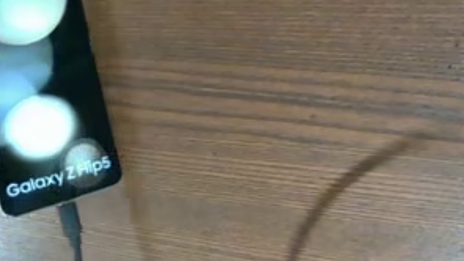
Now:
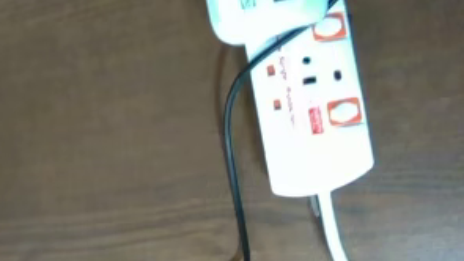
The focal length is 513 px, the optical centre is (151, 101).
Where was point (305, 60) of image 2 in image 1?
out of view
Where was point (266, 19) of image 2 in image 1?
out of view
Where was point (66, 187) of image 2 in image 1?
out of view
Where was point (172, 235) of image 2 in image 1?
out of view
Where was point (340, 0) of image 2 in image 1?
out of view
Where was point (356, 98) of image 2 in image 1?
out of view
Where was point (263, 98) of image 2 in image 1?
out of view
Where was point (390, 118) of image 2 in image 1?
out of view
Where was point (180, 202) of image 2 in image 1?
out of view
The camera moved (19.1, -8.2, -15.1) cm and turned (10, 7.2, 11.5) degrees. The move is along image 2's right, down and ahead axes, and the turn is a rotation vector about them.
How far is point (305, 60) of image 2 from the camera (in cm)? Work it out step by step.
Same point in image 1: out of view, so can't triangulate
Depth: about 32.2 cm
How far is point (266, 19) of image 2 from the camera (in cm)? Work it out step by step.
Same point in image 1: out of view, so can't triangulate
Depth: about 29.8 cm
